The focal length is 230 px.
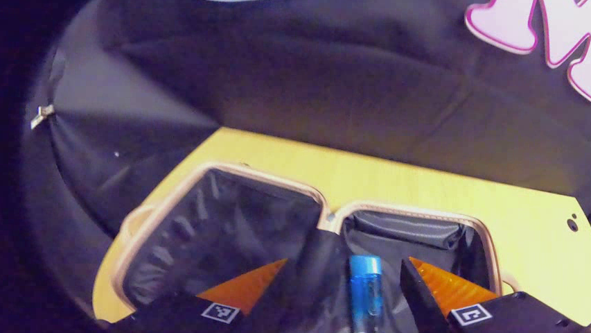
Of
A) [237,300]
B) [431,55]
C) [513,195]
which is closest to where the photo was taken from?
[237,300]

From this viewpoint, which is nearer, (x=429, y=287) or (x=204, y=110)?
(x=429, y=287)

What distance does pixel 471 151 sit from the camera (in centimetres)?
31.4

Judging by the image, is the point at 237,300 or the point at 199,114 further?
the point at 199,114

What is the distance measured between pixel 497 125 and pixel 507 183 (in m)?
0.247

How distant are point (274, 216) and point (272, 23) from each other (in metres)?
0.291

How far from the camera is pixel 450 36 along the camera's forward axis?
17.0 cm

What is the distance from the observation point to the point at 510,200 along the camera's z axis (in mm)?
324

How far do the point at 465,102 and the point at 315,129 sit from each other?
0.863 ft

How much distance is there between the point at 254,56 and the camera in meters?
0.290

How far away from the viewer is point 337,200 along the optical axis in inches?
14.98

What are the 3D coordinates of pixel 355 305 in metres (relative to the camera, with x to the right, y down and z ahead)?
(0.060, 0.194, 0.215)

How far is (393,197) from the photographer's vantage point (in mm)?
377

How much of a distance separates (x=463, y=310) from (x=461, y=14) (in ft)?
0.994

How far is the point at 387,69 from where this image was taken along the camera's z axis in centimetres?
24.6

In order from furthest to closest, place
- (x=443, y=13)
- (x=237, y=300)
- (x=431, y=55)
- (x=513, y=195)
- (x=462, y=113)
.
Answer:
(x=513, y=195), (x=462, y=113), (x=431, y=55), (x=443, y=13), (x=237, y=300)

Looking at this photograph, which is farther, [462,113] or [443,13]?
[462,113]

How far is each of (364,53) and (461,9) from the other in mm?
142

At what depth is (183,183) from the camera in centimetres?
32.5

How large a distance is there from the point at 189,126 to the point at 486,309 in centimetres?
60.0

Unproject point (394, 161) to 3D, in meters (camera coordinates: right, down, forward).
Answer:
(0.201, -0.012, 0.419)

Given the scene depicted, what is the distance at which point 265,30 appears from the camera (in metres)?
0.247

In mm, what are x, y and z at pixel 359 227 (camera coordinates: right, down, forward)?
(87, 99, 290)
